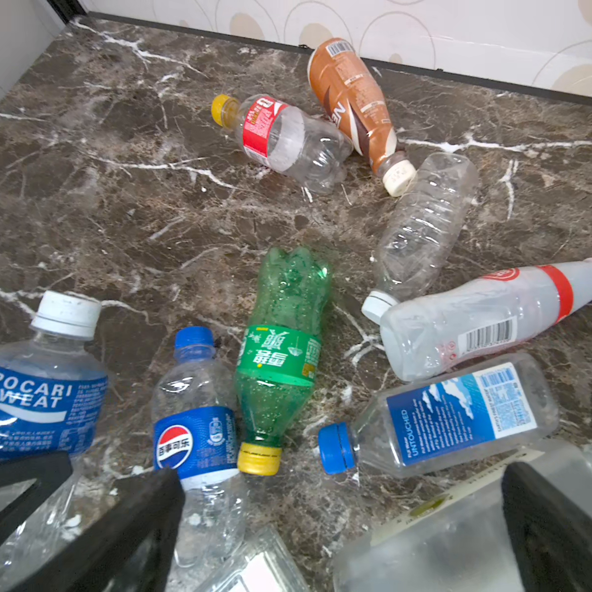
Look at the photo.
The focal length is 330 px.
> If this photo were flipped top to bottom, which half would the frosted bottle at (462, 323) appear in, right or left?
right
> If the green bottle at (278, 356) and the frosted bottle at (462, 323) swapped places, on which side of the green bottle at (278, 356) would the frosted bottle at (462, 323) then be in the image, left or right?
left
